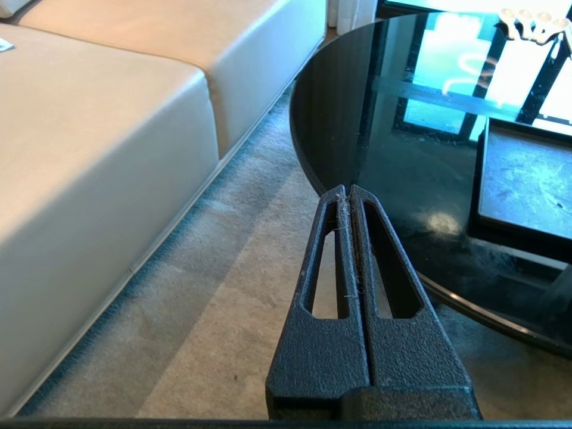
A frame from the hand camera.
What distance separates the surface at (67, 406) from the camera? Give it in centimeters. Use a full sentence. Measured from the camera, the surface at (67, 406) is 77.7 cm away.
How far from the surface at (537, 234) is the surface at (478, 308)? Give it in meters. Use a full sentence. Between the surface at (478, 308) and the surface at (537, 234), the distance is 0.141 m.
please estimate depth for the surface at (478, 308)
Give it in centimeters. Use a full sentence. From where the picture was taken, the surface at (478, 308) is about 41.4 cm away.
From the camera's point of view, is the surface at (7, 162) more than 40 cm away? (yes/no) yes
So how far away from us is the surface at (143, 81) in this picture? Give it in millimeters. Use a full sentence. The distance from the camera to the surface at (143, 81) is 805 mm.
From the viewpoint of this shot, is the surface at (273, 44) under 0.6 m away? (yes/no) no
